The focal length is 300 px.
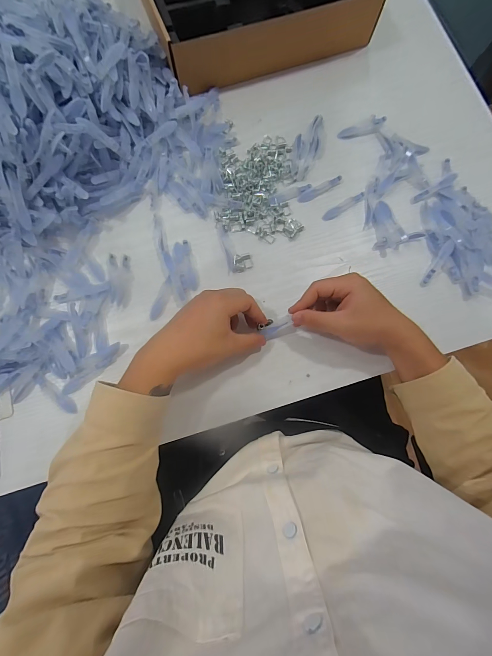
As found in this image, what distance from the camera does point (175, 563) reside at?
28.5 centimetres

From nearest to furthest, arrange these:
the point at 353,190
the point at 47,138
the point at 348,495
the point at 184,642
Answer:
the point at 184,642 < the point at 348,495 < the point at 47,138 < the point at 353,190

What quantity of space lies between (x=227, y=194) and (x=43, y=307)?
31.4 centimetres

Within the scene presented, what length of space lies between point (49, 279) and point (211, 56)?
1.375 ft

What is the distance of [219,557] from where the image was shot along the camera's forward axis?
0.305 metres

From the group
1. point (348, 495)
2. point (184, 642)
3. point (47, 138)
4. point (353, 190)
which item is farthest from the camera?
point (353, 190)

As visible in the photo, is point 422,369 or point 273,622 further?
point 422,369

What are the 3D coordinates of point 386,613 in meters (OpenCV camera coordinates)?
(0.106, 0.215, 0.223)

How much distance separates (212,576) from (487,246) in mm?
550

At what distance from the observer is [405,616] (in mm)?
216

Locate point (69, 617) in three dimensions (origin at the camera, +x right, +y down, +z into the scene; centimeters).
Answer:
(-14.4, 23.7, 24.3)

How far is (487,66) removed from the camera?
3.627 feet

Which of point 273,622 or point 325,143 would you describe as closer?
point 273,622

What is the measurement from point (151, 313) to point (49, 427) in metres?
0.199

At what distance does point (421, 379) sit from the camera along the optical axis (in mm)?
369

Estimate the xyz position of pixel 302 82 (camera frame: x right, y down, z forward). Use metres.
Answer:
(0.098, -0.422, 0.510)

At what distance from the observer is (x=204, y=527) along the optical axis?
0.336 metres

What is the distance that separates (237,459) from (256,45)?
63.7cm

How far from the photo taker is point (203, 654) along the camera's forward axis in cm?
23.6

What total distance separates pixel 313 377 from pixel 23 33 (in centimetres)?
58.2

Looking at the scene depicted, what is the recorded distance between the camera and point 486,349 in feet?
3.652

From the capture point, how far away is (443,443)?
35.6 cm

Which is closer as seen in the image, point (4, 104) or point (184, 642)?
point (184, 642)
